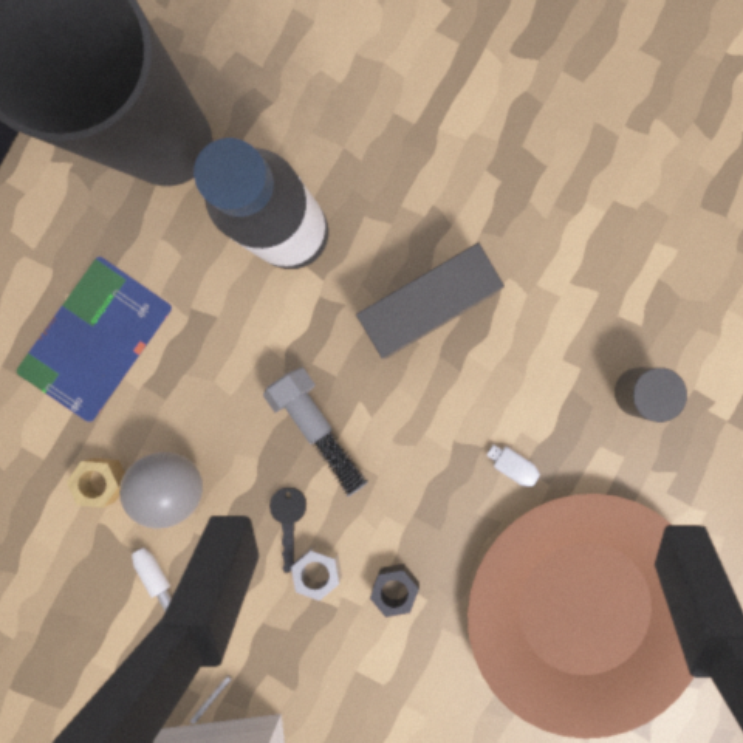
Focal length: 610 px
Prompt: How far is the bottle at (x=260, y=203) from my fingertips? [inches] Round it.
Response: 8 in

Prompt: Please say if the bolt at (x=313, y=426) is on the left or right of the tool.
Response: left

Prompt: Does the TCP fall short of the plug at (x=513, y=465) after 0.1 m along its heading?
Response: yep

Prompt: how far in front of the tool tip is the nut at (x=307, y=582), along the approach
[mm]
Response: 144 mm

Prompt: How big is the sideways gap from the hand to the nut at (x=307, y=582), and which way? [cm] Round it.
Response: 9 cm to the left

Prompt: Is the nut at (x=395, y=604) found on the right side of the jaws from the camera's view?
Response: nope

